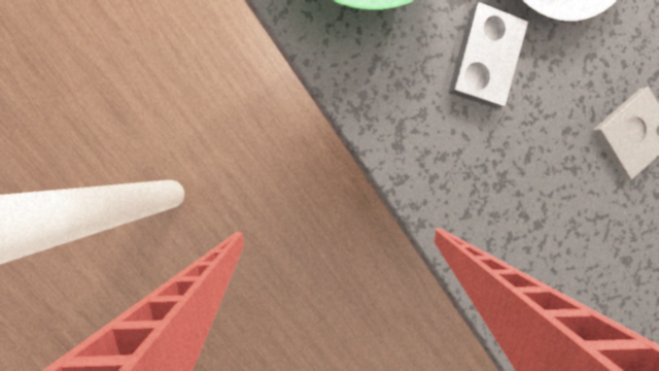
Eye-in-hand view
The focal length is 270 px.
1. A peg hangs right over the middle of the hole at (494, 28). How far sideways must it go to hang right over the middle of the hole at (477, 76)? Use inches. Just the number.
2.2
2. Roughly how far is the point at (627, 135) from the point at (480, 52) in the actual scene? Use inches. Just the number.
9.0
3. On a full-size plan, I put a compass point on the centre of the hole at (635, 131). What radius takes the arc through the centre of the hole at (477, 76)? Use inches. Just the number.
8.9
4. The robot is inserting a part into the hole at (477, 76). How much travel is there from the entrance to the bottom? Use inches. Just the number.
0.4
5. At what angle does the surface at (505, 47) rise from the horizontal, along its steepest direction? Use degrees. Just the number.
0
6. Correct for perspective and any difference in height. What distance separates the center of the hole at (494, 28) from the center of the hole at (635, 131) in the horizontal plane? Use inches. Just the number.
9.0
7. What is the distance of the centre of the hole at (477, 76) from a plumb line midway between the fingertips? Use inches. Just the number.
8.9
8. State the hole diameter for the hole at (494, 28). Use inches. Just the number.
1.1
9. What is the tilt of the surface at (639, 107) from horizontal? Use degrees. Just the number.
0
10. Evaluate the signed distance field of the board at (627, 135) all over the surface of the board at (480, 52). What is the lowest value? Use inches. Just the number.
5.4
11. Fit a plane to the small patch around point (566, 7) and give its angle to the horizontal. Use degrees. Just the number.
31
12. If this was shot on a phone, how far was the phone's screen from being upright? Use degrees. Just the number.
81
